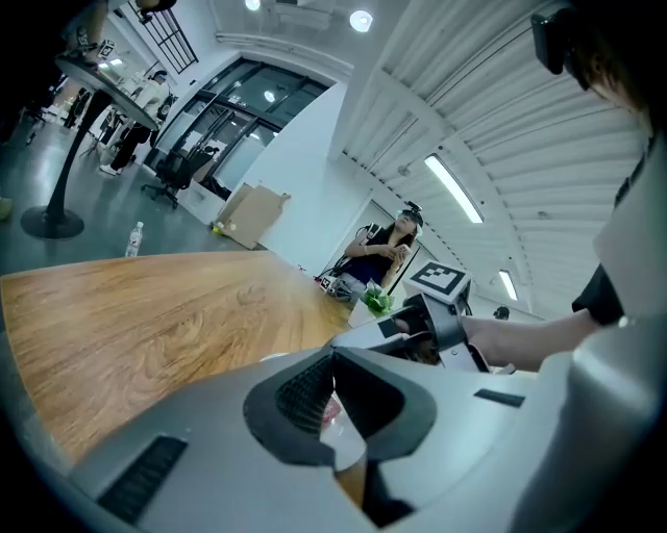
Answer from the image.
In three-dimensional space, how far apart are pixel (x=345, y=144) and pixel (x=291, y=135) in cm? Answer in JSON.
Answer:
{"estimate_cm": 127}
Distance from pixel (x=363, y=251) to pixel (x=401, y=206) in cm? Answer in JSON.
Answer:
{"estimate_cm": 299}
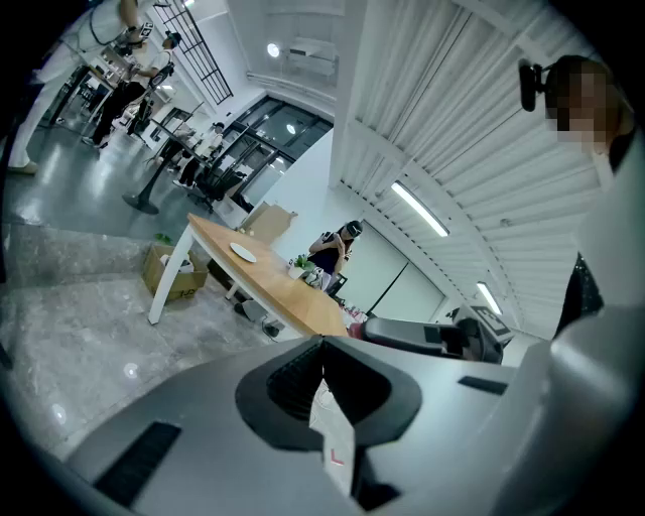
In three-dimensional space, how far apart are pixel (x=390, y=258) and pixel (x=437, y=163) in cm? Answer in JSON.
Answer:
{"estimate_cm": 282}
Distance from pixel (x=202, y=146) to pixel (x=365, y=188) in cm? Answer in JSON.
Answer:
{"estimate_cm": 321}
